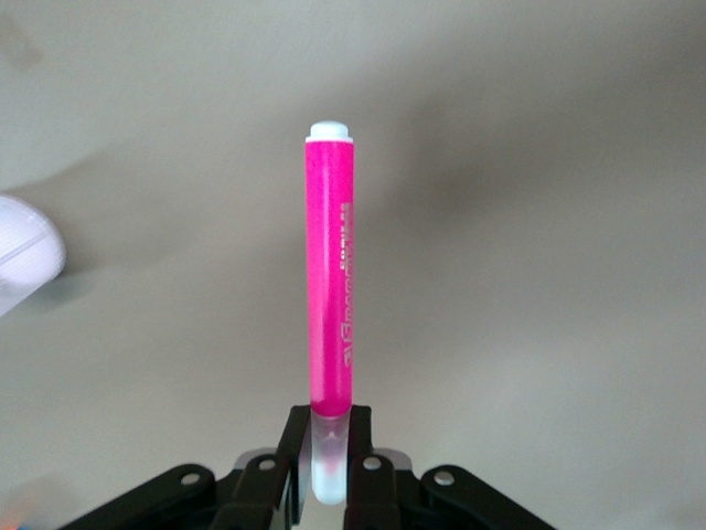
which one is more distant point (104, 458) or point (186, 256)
point (104, 458)
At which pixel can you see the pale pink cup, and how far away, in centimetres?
I can't tell, because I don't see any pale pink cup.
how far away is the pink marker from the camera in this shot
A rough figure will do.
about 13 centimetres
